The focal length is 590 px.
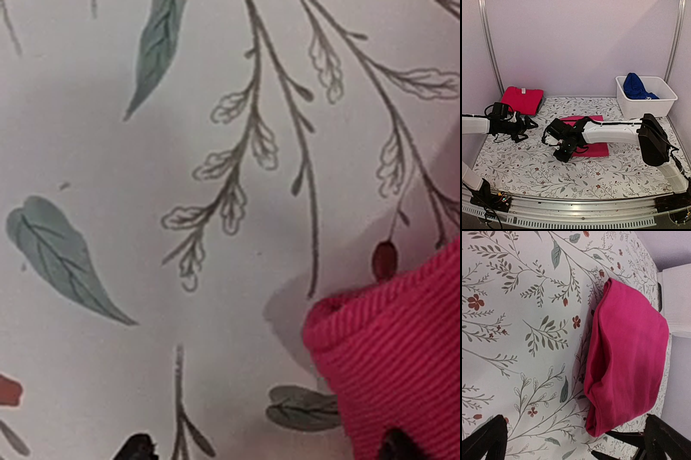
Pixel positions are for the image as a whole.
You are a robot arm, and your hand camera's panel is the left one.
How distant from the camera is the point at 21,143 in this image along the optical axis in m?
0.110

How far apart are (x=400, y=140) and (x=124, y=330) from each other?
0.219ft

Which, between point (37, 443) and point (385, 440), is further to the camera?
point (37, 443)

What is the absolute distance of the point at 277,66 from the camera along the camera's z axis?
11.0 centimetres

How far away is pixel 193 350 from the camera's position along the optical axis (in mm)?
116

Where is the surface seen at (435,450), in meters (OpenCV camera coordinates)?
(0.032, 0.036, 0.086)

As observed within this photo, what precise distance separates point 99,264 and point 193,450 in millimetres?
44

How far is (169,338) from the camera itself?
11.6cm

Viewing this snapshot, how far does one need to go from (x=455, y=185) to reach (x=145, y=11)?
0.072 meters

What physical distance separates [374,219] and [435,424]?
4.4cm

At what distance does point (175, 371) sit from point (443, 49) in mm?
86

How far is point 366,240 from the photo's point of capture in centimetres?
11.5

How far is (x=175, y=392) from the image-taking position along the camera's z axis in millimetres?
117

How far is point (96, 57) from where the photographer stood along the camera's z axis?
10.8 centimetres

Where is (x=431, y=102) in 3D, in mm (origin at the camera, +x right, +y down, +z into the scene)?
(41, -25, 113)

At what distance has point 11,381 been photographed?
0.378ft

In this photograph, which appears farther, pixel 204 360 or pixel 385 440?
pixel 204 360

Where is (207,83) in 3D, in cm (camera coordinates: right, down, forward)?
(-0.4, -2.8, 11.0)

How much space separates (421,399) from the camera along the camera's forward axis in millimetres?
86
